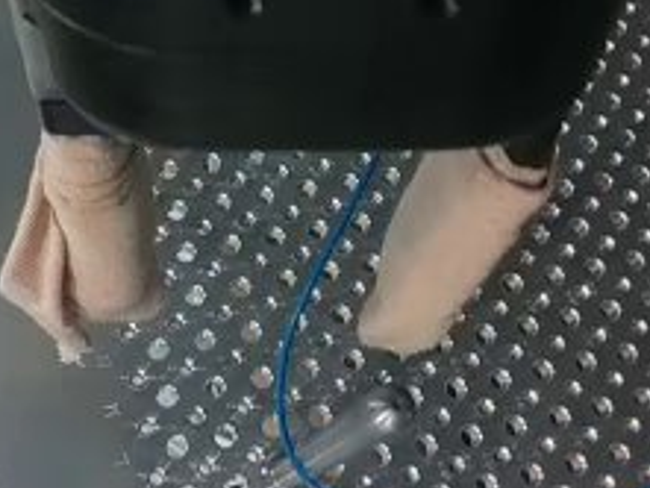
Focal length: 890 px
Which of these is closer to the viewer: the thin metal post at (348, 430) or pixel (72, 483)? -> The thin metal post at (348, 430)
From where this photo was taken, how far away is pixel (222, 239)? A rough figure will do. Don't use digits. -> Three hundred eighty-seven millimetres
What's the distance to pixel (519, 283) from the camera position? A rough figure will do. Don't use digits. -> Four hundred twelve millimetres
